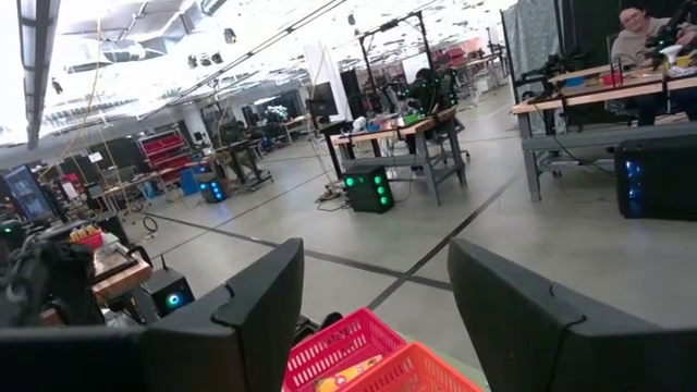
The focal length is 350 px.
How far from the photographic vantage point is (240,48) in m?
5.292

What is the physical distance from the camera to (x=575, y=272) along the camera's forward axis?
6.677ft

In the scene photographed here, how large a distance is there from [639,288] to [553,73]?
6.064 ft

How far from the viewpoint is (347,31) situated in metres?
5.104

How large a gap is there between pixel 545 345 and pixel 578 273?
238.3 cm

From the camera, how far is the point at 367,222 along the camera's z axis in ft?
11.738

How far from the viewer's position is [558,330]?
6.0cm

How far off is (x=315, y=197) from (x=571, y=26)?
337.2cm

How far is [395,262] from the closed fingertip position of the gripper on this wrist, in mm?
2681

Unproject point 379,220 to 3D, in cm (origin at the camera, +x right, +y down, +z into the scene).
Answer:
(32.6, 27.4, 355.6)

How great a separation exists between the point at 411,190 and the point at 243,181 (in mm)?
3172

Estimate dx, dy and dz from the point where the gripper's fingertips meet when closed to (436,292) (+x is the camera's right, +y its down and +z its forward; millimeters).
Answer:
(555, 611, 2136)

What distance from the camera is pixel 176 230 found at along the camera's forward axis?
5.092 metres

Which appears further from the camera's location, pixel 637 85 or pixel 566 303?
pixel 637 85

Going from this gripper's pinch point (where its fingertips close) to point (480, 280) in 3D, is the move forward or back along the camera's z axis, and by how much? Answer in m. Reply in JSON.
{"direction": "back", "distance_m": 0.024}

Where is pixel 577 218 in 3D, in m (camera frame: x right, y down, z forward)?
(1.666, 0.183, 2.541)

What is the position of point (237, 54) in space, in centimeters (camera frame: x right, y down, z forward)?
(-163.3, -206.9, 529.1)

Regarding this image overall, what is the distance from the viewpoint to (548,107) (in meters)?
2.621

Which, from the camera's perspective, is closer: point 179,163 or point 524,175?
point 524,175

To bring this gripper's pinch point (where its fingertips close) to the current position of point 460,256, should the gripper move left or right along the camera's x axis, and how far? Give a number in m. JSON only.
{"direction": "right", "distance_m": 0.021}

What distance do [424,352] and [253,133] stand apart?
5.812 m

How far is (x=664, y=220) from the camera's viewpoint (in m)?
2.231

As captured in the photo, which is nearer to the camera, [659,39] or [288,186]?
[659,39]

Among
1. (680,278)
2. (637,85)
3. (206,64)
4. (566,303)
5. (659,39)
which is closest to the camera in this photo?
(566,303)

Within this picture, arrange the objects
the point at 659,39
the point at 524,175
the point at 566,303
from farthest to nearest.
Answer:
1. the point at 524,175
2. the point at 659,39
3. the point at 566,303

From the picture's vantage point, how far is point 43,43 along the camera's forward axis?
251.8cm

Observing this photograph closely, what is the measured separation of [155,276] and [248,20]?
3.984 metres
